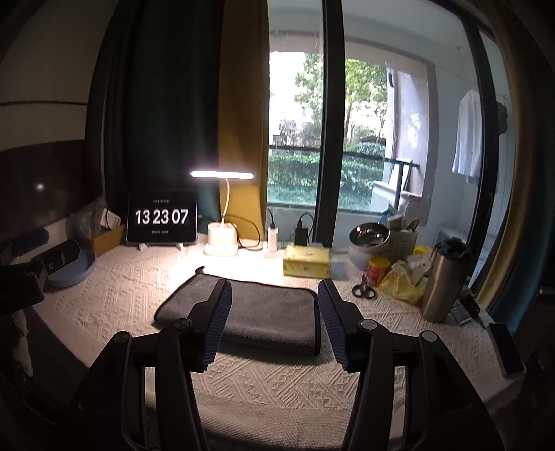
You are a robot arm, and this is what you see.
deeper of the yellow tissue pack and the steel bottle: yellow tissue pack
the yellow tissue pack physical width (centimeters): 11.7
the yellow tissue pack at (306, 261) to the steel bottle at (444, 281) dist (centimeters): 33.0
